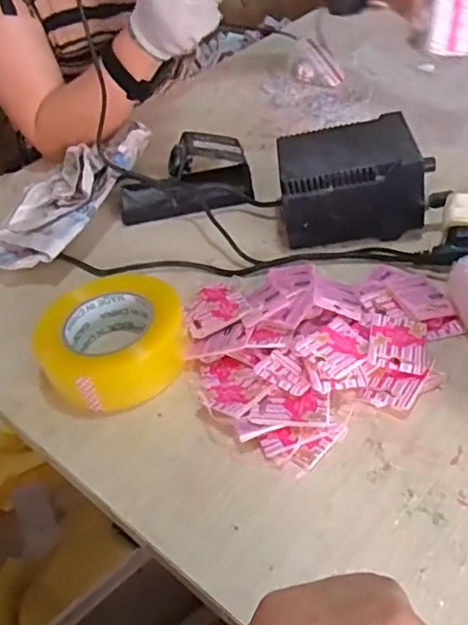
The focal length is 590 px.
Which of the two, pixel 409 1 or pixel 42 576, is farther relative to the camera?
pixel 42 576

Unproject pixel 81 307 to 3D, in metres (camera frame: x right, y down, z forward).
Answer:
(-0.145, -0.004, 0.561)

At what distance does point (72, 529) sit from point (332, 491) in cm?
71.1

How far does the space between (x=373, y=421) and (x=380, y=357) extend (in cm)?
5.5

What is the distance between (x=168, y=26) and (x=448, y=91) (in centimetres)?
44.1

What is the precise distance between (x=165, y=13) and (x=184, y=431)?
0.490 metres

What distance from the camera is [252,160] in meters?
0.814

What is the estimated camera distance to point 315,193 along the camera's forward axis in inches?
24.05

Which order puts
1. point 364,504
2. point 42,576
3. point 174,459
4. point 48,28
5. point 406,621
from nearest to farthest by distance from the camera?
point 406,621 < point 364,504 < point 174,459 < point 48,28 < point 42,576

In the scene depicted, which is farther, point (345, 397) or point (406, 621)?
point (345, 397)

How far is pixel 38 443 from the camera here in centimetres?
48.7

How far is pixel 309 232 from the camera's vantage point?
0.640 m

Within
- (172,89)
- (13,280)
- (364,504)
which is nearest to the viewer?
(364,504)

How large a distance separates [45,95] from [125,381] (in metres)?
0.544

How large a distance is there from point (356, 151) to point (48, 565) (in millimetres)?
814

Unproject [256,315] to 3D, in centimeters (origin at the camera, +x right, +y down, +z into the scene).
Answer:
(2.1, 0.3, 54.1)

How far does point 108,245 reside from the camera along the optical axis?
712 mm

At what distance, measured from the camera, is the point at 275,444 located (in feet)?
1.479

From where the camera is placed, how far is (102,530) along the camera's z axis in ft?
3.271

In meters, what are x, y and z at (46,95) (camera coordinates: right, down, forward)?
(-0.269, -0.310, 0.857)

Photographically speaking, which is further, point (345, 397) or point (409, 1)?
point (409, 1)

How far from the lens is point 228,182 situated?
0.737 m

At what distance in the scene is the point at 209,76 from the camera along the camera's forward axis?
108.6 centimetres
